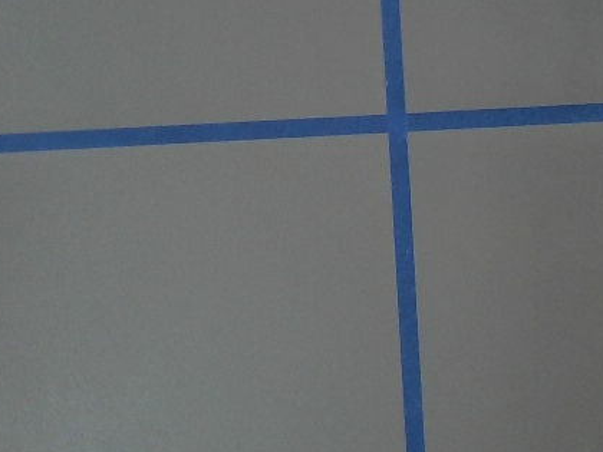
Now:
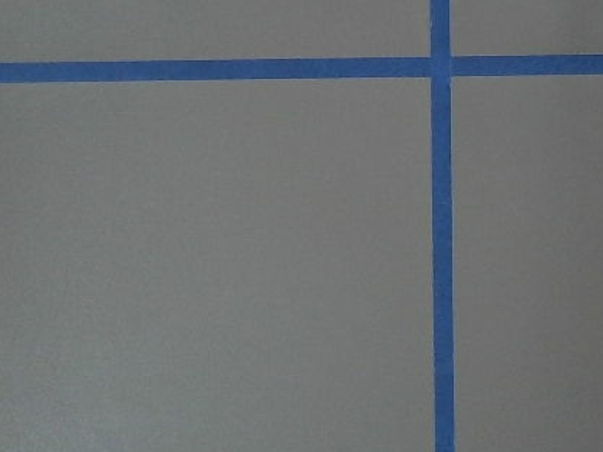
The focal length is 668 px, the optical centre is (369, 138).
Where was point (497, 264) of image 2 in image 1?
[459, 308]
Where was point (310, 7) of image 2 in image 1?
[272, 72]
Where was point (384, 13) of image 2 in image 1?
[341, 75]
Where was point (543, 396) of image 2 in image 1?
[508, 433]
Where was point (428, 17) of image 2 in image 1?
[383, 77]
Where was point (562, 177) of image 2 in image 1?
[516, 222]
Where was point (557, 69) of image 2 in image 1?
[507, 121]
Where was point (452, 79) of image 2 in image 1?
[409, 134]
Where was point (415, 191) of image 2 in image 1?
[378, 241]
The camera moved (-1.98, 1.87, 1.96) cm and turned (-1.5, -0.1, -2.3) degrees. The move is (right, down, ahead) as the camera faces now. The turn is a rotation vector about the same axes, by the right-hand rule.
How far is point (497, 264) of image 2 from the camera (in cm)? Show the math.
Same point in image 1: (459, 308)
Lens distortion: small
Without the rotation = (459, 308) rotated by (1.5, 0.1, 2.3) degrees = (453, 293)
Shift in x = 453 - 497 = -44 px
Pixels from centre = 453 - 369 = 84 px
Depth = (focal length * move right - pixels from centre * move ahead) / shift = (668 * (-1.98) - 84 * 1.96) / (-44) = (-1322.64 - 164.64) / (-44) = -1487.28 / (-44) = 33.8 cm
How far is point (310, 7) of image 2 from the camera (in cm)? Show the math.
Same point in image 1: (272, 72)
Lens distortion: small
Without the rotation = (272, 72) rotated by (1.5, 0.1, 2.3) degrees = (276, 50)
Shift in y = 50 - 7 = 43 px
Pixels from centre = 50 - 138 = -88 px
Depth = (focal length * move down - pixels from centre * move ahead) / shift = (668 * 1.87 - (-88) * 1.96) / 43 = (1249.16 - (-172.48)) / 43 = 1421.64 / 43 = 33.1 cm
